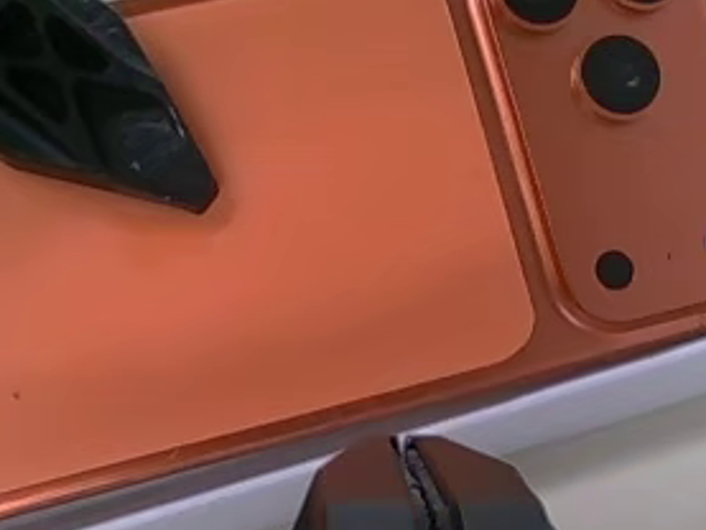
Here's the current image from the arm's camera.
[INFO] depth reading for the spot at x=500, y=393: 171 millimetres.
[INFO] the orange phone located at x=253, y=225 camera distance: 163 millimetres.
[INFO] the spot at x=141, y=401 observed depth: 153 millimetres.
